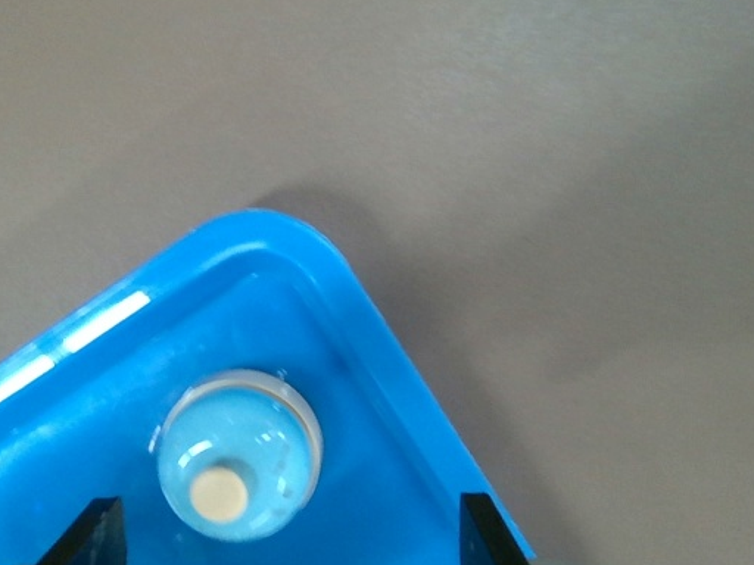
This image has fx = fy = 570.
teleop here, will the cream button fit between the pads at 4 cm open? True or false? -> True
